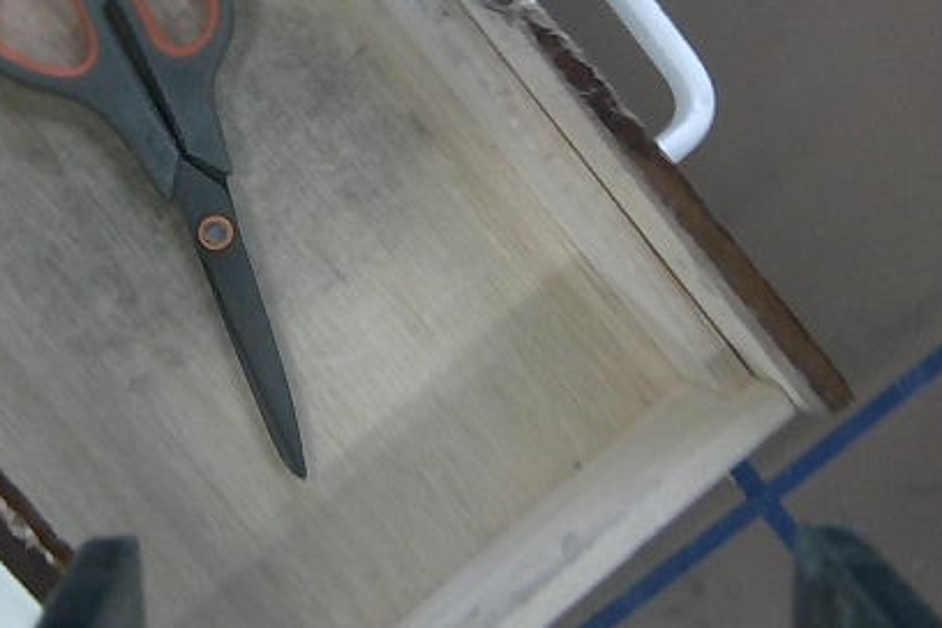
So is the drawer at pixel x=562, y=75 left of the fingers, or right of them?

right

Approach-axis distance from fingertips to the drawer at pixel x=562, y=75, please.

125 millimetres

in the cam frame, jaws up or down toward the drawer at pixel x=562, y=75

up

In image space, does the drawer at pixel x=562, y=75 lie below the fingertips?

no

